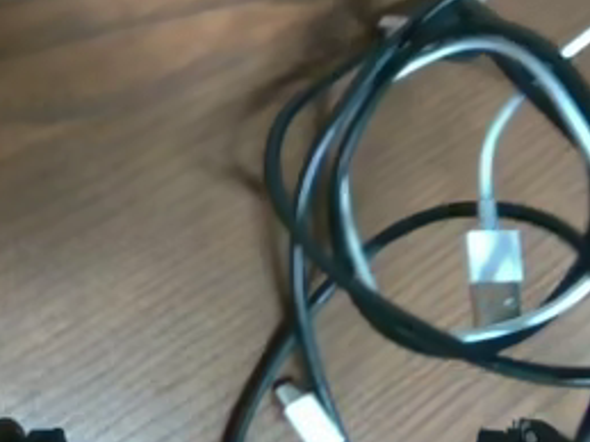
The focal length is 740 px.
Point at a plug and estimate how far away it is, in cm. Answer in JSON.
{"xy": [490, 247], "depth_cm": 18.9}
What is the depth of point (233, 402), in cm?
21.6
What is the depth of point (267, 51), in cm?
23.2
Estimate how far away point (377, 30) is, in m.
0.250
